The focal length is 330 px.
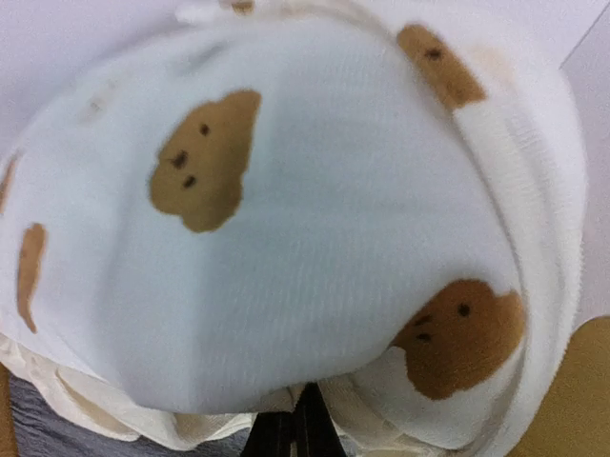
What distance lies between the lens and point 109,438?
0.23 metres

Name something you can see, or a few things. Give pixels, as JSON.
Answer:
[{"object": "cushion", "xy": [315, 248]}]

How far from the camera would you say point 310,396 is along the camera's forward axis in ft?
0.27
